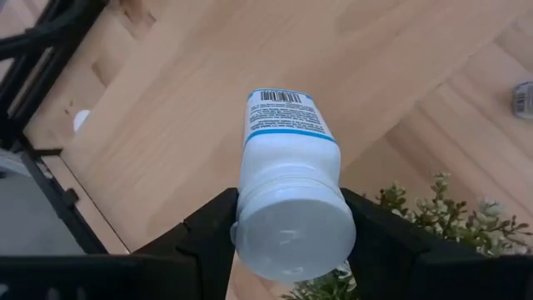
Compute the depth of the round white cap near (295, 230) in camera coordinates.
About 8.2 centimeters.

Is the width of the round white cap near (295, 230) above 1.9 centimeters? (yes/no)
Yes.

